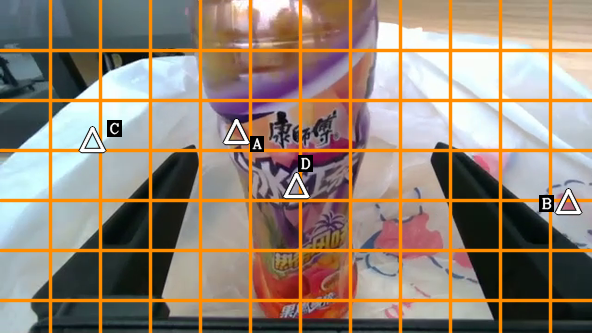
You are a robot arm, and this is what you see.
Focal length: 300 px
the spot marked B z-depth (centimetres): 16.7
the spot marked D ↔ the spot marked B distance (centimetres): 16.3
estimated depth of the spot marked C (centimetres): 9.6
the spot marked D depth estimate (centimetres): 11.0
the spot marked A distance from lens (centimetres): 10.2
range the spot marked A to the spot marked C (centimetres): 4.5
